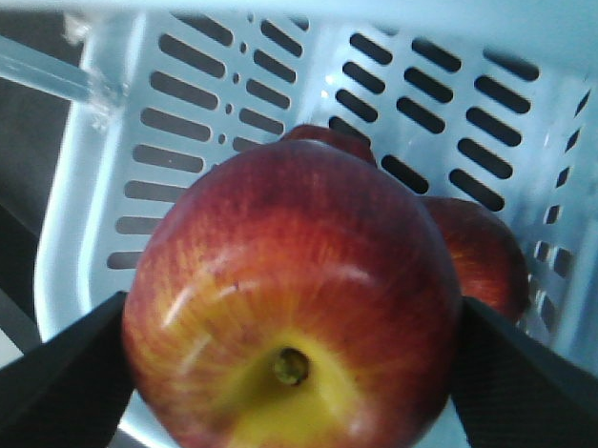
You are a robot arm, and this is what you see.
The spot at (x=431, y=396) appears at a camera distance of 10 centimeters.
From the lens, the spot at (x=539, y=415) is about 8 centimeters away.
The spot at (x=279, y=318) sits 9 centimeters from the camera.
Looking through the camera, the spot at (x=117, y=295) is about 11 centimeters away.
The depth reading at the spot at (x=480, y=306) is 11 centimeters.
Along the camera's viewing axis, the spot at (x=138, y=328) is 9 centimeters out.
